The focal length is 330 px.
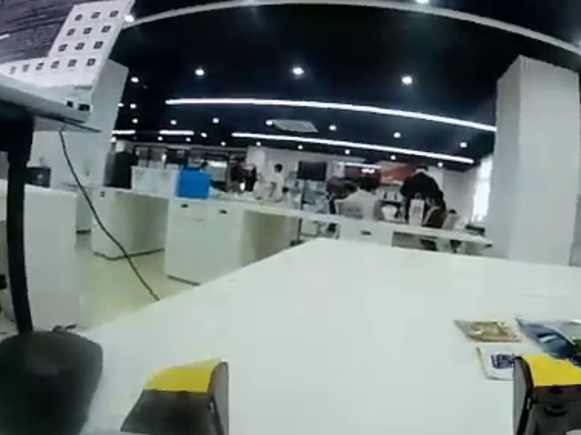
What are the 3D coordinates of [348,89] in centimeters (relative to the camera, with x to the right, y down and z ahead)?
(77.2, -184.3, 439.3)

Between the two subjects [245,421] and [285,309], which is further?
[285,309]

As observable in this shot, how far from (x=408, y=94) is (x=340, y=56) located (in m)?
1.190

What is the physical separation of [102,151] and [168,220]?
2366mm

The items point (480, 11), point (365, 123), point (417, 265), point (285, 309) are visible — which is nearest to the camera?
point (285, 309)

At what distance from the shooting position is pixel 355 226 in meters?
2.469

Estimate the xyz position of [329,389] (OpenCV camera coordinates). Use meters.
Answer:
(0.020, 0.109, 0.186)

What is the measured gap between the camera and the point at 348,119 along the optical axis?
510.3 centimetres

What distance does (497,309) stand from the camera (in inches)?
14.51

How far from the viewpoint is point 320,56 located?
3.648 m

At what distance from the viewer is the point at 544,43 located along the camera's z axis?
6.452 feet

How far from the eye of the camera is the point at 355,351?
24.6cm

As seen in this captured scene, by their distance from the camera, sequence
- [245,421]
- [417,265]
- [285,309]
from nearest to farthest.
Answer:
[245,421] < [285,309] < [417,265]

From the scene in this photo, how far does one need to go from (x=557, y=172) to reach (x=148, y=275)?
387.1 centimetres

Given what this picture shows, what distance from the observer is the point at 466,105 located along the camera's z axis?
12.395 ft

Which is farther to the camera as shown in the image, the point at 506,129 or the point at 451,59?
the point at 451,59

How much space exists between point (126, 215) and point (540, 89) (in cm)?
438.1

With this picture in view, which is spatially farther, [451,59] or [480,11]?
[451,59]

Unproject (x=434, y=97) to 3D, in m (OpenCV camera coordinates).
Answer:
(1.897, -1.662, 3.908)

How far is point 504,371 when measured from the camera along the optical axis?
0.194 meters

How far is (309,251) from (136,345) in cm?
59.1

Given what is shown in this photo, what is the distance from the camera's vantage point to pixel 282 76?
4413mm

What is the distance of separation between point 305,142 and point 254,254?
272.8 centimetres
